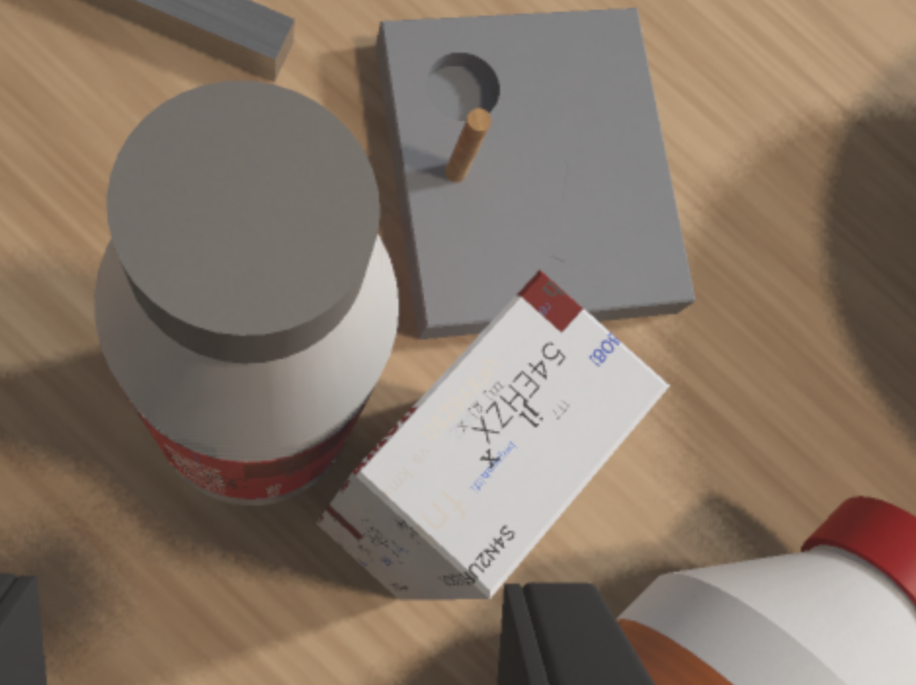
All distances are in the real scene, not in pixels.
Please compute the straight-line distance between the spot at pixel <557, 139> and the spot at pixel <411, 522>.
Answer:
5 inches
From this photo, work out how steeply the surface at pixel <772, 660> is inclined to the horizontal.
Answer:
28°
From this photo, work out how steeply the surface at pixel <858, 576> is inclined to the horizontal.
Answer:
45°
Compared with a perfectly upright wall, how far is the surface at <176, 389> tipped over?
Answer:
21°
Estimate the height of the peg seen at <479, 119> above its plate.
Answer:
1 inch
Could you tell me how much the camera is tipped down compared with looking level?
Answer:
71°
